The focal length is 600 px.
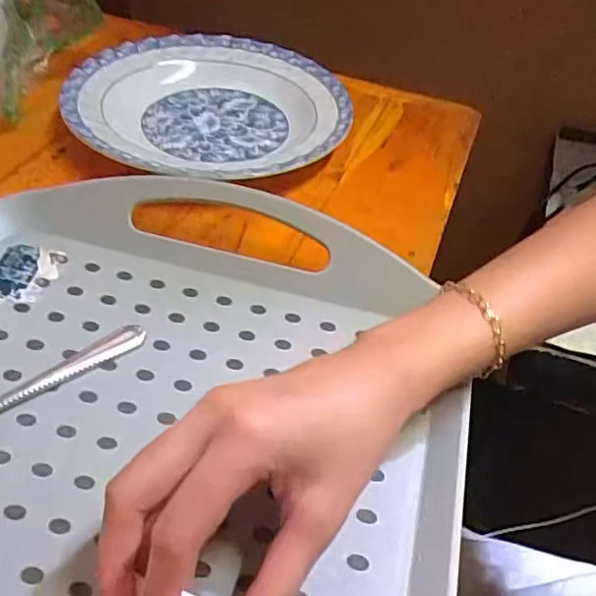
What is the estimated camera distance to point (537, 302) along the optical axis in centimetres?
30.0

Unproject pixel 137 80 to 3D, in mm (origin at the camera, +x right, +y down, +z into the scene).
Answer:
(-132, -179, 496)

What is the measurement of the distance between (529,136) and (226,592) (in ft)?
2.465

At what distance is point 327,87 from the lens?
0.513 m

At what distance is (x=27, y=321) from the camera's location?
1.084 feet

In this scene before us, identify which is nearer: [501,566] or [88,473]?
[88,473]

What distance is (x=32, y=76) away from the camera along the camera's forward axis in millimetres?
541

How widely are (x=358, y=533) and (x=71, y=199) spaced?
0.262 metres

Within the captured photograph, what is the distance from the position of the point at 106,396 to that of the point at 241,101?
1.051 feet

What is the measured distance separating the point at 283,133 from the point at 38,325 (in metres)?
0.262

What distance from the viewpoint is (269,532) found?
26.0 centimetres

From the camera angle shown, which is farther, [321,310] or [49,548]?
[321,310]

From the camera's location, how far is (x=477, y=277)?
1.011 ft

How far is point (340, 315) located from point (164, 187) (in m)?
0.133

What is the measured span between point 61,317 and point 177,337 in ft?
0.215

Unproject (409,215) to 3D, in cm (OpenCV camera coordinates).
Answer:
(8.2, -6.0, 44.1)

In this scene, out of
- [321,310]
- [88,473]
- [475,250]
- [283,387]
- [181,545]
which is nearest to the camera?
[181,545]

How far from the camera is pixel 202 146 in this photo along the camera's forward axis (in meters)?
0.471

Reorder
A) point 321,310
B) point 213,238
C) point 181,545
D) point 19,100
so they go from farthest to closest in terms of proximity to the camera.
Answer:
point 19,100 > point 213,238 > point 321,310 > point 181,545

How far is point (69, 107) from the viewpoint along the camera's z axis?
444 mm

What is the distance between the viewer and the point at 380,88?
0.573 meters

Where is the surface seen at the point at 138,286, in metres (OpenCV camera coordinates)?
(-0.094, -0.007, 0.356)

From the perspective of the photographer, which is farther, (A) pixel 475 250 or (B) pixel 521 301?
(A) pixel 475 250
